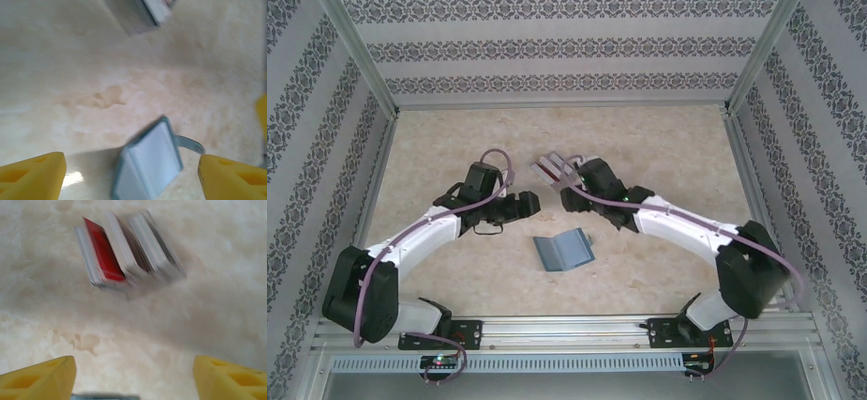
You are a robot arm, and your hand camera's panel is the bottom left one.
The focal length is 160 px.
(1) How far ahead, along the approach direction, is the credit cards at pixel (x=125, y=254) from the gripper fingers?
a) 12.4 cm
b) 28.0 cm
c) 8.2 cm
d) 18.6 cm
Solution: a
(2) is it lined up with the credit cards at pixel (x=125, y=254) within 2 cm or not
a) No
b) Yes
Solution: a
